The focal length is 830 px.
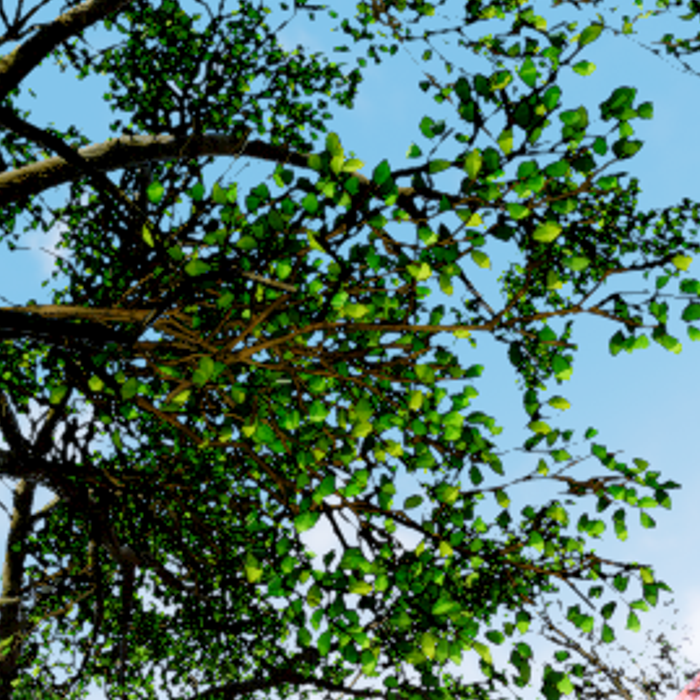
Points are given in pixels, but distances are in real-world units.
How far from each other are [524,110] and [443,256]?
2.96 feet

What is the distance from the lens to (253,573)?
4.61 metres

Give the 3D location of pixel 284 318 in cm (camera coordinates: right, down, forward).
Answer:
(-41, -19, 525)

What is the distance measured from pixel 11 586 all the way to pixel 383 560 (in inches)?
409

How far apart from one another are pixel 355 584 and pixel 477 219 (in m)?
2.20

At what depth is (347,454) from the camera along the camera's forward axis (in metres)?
4.89

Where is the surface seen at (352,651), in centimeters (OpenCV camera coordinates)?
(1, 170, 459)

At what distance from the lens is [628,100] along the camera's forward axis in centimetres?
423

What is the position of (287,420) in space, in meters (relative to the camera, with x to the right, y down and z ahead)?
(-0.38, 0.43, 4.99)

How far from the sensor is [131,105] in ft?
35.0

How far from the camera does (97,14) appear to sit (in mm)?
7890

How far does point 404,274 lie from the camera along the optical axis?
17.4 ft

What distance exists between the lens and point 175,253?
5.14 m

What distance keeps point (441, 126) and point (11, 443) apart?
4037mm

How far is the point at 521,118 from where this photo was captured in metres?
4.45

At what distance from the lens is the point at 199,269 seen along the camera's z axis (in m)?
4.55
